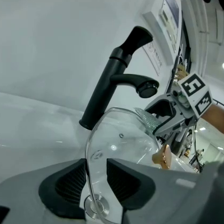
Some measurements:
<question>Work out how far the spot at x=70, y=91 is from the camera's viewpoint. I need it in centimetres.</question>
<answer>20.9 cm</answer>
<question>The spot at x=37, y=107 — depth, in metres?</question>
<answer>0.116 m</answer>
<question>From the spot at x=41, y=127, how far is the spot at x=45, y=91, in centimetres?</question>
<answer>12.1 cm</answer>
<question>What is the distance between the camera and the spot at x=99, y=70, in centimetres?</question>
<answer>24.4 cm</answer>
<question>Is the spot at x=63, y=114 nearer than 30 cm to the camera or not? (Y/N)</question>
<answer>Y</answer>
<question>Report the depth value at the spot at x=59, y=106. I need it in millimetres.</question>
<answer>164 mm</answer>
